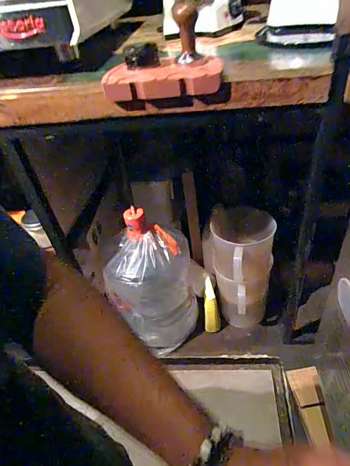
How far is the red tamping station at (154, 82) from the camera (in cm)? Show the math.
Edge pixels: (101, 83), (222, 72)
Actual span ~ 22.3 cm
Span in the image = sqrt((222 - 101)**2 + (83 - 72)**2) = 121 px
Focal length ~ 310 px
Depth = focal length * actual span / span in the image = 310 * 22.3 / 121 = 57.1 cm
